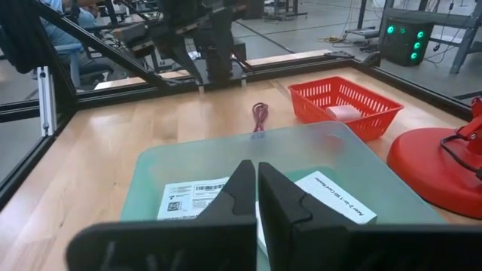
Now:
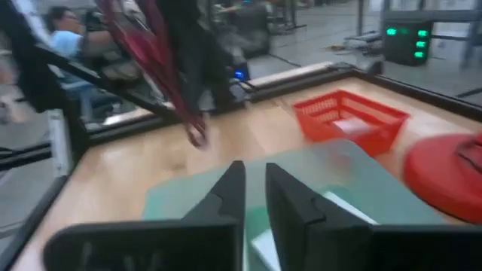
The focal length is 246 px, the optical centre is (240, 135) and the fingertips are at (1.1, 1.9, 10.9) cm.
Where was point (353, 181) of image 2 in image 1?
[342, 164]
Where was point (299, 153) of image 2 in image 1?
[291, 133]
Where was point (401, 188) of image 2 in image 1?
[389, 174]
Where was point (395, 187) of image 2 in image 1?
[382, 173]
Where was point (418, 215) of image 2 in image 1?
[401, 197]
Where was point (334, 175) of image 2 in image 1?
[324, 157]
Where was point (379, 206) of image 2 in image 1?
[365, 188]
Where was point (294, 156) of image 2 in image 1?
[286, 135]
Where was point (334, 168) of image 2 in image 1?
[325, 150]
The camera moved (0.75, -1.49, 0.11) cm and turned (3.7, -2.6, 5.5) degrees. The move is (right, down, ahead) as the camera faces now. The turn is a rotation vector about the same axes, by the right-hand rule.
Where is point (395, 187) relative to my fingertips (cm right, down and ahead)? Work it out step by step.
In image 1: (382, 173)
Lens distortion: small, but the parallax is too slight for a reliable depth
Depth ≈ 24.4 cm
Right of the camera = (x − centre x) × depth ÷ focal length = (395 − 240) × 24.4 ÷ 246 = 15.4 cm
Down from the camera = (y − centre y) × depth ÷ focal length = (187 − 135) × 24.4 ÷ 246 = 5.2 cm
From the fingertips = (right, down, depth) − fingertips = (15.4, 5.2, 24.4) − (1.1, 1.9, 10.9) = (14.3, 3.3, 13.5) cm
Would closing now pinch that exact spot? no
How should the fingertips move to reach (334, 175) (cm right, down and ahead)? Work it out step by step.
In image 1: (324, 157)
Lens distortion: small, but the parallax is too slight for a reliable depth
Depth ≈ 33.4 cm
Right of the camera ≈ 12.9 cm
Down from the camera ≈ 5.5 cm
From the fingertips = (right, down, depth) − fingertips = (12.9, 5.5, 33.4) − (1.1, 1.9, 10.9) = (11.8, 3.6, 22.5) cm
Would closing now pinch that exact spot? no
